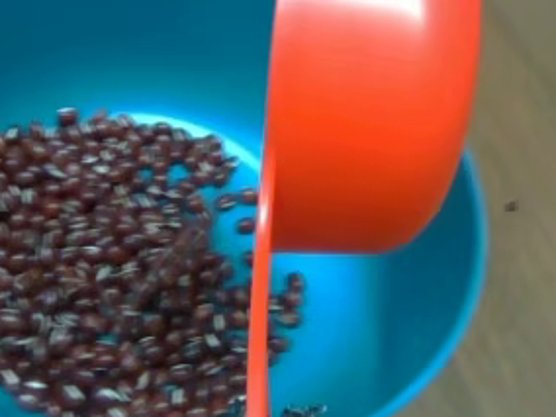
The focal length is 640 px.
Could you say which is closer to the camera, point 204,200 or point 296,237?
point 296,237

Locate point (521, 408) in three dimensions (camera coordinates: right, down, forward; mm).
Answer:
(104, 86, 270)

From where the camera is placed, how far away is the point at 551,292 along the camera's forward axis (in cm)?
31.5

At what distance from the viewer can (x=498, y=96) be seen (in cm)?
39.7

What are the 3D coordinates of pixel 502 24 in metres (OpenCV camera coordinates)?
(0.158, -0.130, 0.449)

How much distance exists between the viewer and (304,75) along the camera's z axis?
0.08 metres

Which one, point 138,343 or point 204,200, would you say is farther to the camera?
point 204,200

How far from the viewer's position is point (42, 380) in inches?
6.81

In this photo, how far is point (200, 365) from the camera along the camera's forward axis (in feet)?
0.63

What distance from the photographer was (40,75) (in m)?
0.21

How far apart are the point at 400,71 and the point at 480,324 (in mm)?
232

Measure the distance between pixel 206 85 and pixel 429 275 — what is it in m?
0.11

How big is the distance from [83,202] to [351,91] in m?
0.15

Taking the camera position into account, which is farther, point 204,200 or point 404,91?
point 204,200

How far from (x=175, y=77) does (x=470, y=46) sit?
6.52 inches

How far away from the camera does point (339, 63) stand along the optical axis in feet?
0.26

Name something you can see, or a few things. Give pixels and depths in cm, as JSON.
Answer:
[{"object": "scoop", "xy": [372, 63], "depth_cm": 8.1}]

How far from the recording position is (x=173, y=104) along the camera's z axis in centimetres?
24.0
